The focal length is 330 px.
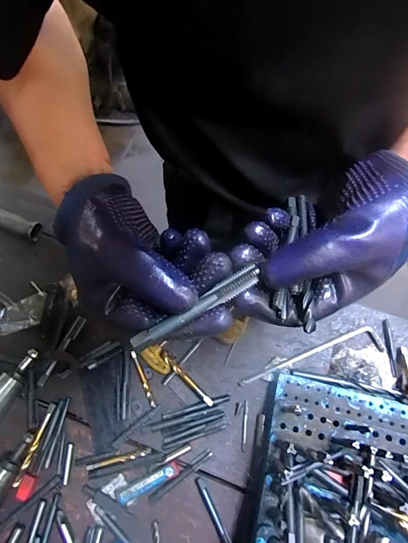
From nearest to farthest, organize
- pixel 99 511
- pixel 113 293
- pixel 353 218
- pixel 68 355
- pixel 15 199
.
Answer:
pixel 353 218
pixel 113 293
pixel 99 511
pixel 68 355
pixel 15 199

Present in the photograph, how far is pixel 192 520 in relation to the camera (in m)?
0.338

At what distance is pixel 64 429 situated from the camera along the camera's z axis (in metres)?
0.373

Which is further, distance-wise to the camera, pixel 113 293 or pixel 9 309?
pixel 9 309

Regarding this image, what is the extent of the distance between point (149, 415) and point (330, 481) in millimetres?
193

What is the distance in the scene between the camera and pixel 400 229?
0.658 ft

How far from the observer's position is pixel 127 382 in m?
0.389

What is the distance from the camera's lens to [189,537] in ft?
1.091

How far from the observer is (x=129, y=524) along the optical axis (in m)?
0.337

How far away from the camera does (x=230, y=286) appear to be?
0.215 metres

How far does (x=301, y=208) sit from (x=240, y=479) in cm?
28.2

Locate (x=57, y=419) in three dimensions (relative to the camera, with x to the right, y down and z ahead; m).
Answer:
(-0.164, 0.166, 0.375)

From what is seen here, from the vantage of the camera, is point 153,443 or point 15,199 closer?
point 153,443

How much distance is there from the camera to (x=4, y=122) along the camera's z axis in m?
1.597

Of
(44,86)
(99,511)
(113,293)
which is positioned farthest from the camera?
(99,511)

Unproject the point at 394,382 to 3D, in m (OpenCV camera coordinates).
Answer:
(0.216, 0.126, 0.378)

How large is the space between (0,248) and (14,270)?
0.046m

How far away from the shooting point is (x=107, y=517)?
1.110 ft

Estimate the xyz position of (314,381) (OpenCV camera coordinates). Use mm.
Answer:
(123, 123, 369)

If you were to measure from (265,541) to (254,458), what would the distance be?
2.89 inches

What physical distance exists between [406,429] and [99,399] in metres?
0.333

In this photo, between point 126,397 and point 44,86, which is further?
point 126,397

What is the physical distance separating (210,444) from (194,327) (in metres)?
0.210
